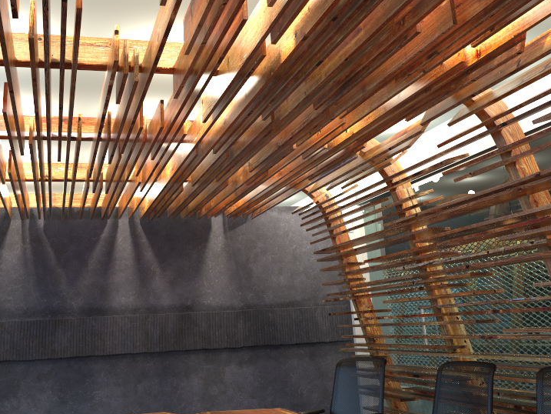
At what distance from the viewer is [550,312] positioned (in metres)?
6.17

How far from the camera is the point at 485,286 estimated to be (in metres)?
7.05

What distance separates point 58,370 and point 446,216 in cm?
512

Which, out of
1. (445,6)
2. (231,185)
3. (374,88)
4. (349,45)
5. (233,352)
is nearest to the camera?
(445,6)

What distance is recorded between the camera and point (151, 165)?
20.0 ft

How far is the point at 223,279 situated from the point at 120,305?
53.2 inches

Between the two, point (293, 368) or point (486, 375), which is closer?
point (486, 375)

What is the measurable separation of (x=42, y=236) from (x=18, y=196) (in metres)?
1.35

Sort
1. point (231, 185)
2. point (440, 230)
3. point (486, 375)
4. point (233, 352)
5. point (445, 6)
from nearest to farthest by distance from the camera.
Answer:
point (445, 6) → point (486, 375) → point (440, 230) → point (231, 185) → point (233, 352)

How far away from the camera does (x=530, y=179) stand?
14.4 ft

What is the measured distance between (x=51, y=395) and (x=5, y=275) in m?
1.50

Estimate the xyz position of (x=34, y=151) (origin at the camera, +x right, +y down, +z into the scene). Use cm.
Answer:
(-199, -46, 550)

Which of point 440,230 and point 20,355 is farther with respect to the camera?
point 20,355

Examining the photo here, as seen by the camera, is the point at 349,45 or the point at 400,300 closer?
the point at 349,45

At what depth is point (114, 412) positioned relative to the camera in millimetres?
8357

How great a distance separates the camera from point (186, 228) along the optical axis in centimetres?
899

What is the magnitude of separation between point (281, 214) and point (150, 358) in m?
2.53

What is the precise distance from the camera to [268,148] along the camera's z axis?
5740 mm

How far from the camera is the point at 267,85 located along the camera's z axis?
4.13 metres

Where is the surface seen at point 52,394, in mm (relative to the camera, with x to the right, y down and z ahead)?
(-2610, 2162, 8177)

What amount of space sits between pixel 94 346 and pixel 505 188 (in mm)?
5563

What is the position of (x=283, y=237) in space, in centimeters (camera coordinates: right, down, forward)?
(11, 40, 938)

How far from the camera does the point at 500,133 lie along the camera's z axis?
473cm
